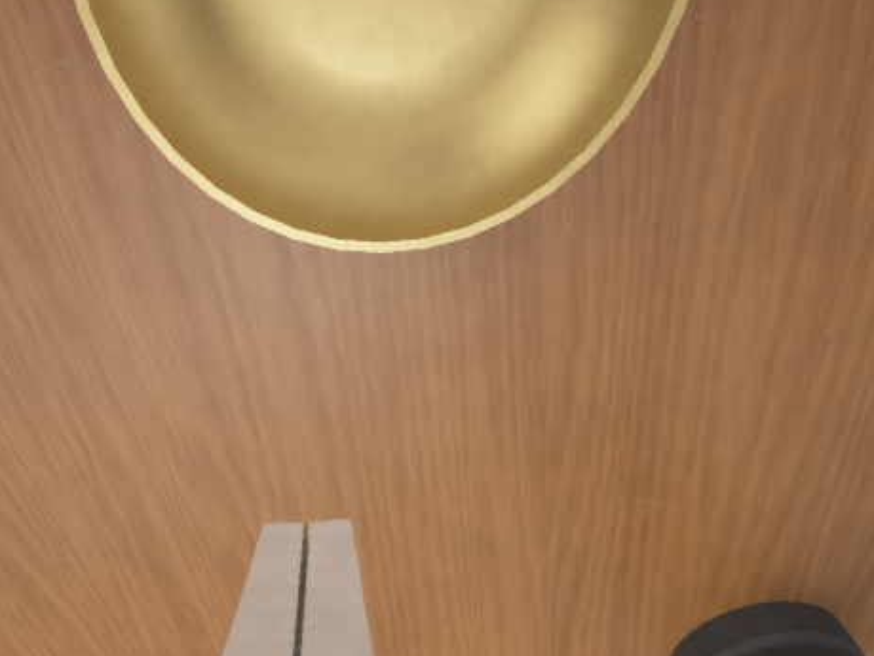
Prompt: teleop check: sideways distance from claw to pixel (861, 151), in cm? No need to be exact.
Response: 17 centimetres right.

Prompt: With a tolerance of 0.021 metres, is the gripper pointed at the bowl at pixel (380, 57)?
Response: No.

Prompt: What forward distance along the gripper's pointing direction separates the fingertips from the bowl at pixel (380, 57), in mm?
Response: ~139 millimetres.

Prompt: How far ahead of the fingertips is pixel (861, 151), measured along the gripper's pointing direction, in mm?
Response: ~140 millimetres.

